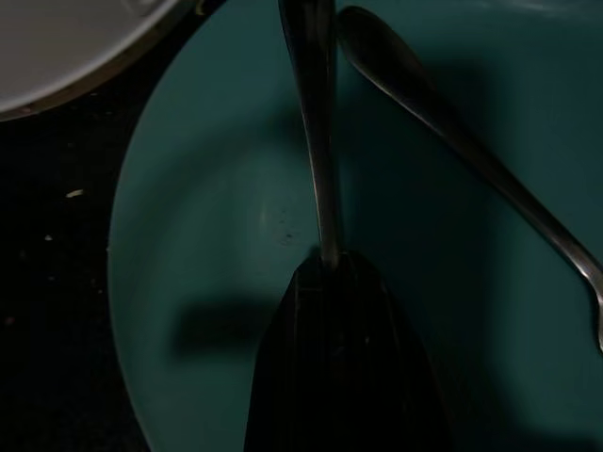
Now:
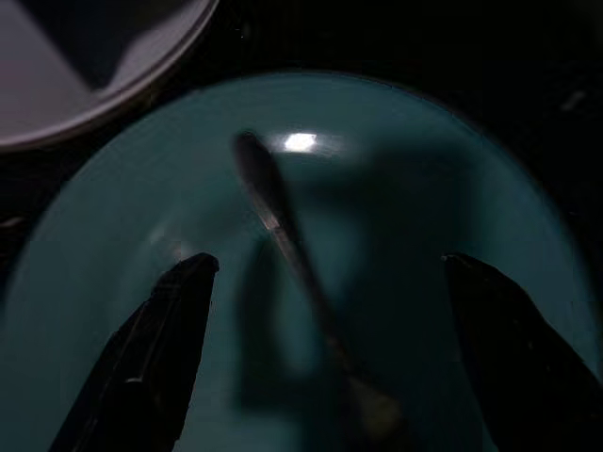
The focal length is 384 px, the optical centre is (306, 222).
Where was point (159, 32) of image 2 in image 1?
out of view
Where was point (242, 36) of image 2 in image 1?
out of view
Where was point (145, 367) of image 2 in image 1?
on the gripper
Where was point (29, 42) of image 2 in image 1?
out of view
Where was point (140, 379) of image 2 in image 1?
on the gripper
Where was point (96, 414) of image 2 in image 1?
on the gripper
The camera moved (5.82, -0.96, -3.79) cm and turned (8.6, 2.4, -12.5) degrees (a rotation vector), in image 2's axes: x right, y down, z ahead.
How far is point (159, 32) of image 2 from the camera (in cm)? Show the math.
Same point in image 1: out of view, so can't triangulate
Depth by eye ≈ 20.0 cm
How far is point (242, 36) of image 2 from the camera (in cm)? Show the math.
Same point in image 1: out of view, so can't triangulate
Depth by eye ≈ 21.7 cm
